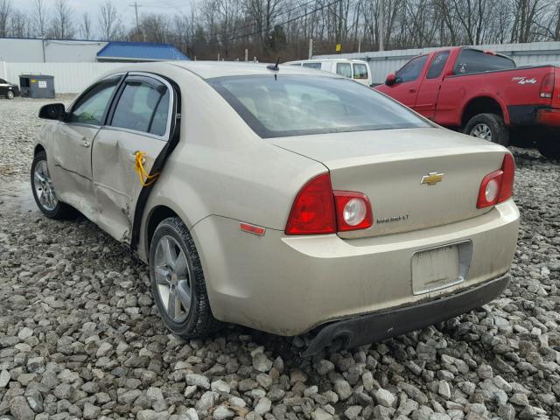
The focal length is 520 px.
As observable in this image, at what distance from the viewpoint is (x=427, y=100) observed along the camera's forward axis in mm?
8773

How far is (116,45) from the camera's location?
171 feet

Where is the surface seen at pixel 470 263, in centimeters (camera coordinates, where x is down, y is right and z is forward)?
(25, 90, 246)

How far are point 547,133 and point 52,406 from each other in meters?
7.32

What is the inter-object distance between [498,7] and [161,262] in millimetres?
44013

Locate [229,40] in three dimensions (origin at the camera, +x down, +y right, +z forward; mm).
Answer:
(-20278, -6026, 62219)

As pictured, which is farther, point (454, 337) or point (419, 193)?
point (454, 337)

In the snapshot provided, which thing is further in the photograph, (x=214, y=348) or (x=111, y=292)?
(x=111, y=292)

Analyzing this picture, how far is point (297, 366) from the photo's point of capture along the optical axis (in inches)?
103

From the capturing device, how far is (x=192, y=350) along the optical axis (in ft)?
9.04

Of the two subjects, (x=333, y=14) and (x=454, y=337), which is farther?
(x=333, y=14)

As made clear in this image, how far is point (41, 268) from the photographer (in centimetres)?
386

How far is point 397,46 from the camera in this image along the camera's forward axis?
161 ft

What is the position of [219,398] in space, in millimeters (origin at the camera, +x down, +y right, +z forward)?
(858, -277, 2363)

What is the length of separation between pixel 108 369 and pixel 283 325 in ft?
3.26

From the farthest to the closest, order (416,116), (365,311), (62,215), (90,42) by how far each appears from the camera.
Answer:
(90,42), (62,215), (416,116), (365,311)

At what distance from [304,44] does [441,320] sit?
55335 millimetres

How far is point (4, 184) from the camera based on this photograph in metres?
6.69

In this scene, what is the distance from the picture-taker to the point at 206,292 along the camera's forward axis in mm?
2520

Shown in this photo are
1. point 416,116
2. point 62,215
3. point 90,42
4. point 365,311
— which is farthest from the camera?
point 90,42

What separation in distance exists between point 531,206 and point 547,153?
3.42m

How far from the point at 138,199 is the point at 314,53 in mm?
50161

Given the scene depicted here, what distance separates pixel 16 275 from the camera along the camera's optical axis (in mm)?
3744
